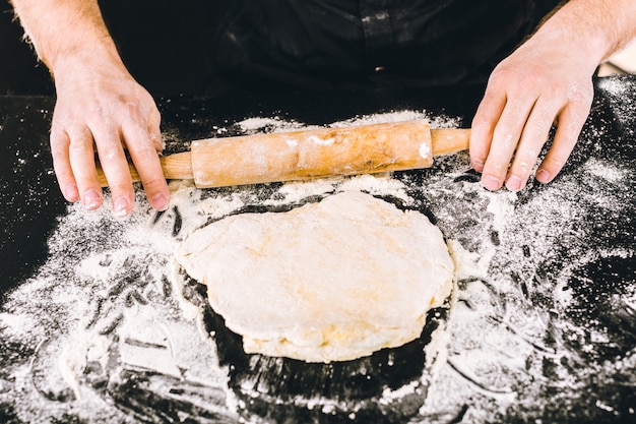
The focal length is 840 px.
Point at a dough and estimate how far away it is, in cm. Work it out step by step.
Pixel: (323, 277)
Edges: (193, 277), (451, 277)
Size in pixels = 451 - 193 = 258 px
Real size ~ 26.4 cm
Depth = focal length * real size / size in pixels = 840 * 26.4 / 258 = 86.0 cm
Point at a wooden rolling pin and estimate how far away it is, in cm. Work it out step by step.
Pixel: (311, 154)
Edges: (98, 172), (466, 138)
Size in pixels = sqrt((466 - 98)**2 + (172 - 138)**2) = 370 px
Real size ~ 41.4 cm
Depth = focal length * real size / size in pixels = 840 * 41.4 / 370 = 94.0 cm
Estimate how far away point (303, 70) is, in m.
1.163
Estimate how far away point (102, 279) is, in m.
0.895
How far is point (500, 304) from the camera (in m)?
0.850
